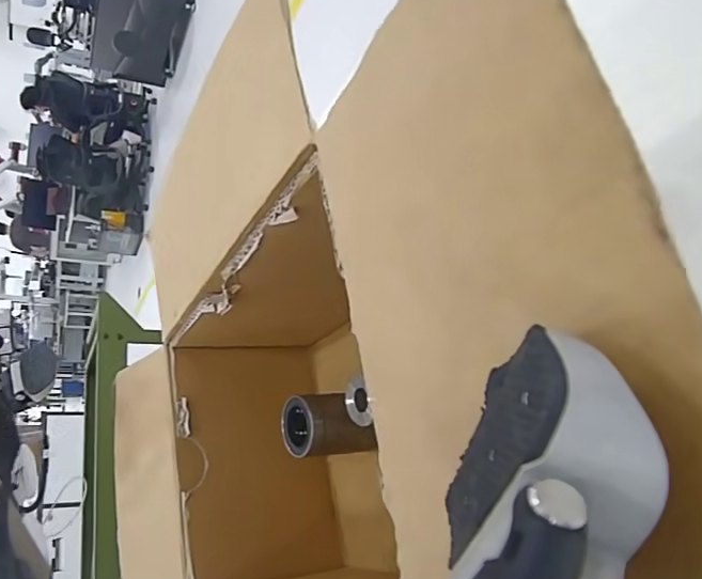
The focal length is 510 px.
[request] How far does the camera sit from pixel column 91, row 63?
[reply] 386.4 cm
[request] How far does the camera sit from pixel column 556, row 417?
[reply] 8.4 cm
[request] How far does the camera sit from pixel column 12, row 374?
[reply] 46.5 cm
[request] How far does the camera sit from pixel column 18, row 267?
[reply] 545.8 cm
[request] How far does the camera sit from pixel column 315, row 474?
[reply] 51.2 cm
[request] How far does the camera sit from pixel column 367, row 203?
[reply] 20.6 cm
